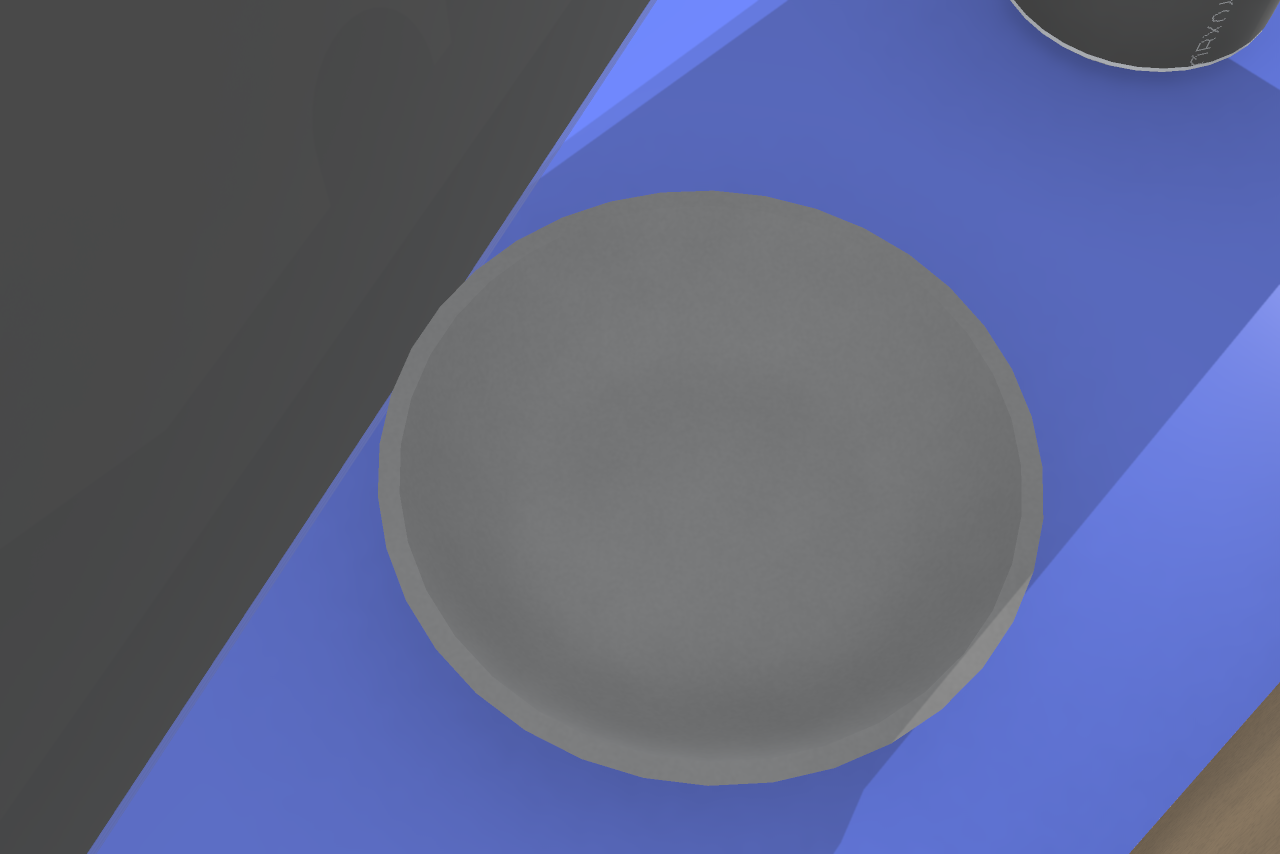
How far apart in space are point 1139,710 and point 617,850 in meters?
0.078

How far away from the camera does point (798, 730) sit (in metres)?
0.192

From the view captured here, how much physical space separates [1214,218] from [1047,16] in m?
0.047

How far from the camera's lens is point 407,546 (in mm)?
196

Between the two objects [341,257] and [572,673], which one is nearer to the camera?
[572,673]

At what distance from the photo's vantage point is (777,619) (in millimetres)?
210

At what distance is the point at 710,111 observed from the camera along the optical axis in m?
0.261

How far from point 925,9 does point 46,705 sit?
1.391ft

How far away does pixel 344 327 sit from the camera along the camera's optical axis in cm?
64.9

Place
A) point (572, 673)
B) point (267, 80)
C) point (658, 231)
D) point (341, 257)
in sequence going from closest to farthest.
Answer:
point (572, 673) → point (658, 231) → point (267, 80) → point (341, 257)

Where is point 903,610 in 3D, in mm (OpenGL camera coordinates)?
(38, -26, -206)

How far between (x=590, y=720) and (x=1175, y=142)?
152mm

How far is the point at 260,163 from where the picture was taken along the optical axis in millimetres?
525

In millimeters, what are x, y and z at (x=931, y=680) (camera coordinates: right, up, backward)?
(38, -33, -189)

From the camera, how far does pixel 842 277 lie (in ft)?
0.738

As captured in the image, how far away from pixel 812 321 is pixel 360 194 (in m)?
0.417

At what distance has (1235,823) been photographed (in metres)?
0.137

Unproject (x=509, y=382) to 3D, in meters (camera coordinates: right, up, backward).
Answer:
(-0.020, 0.007, -0.222)

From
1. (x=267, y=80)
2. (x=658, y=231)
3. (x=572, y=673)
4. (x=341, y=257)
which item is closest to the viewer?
(x=572, y=673)

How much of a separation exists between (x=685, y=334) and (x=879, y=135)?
5.8 cm

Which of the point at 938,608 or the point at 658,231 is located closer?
the point at 938,608

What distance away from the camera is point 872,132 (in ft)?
0.849
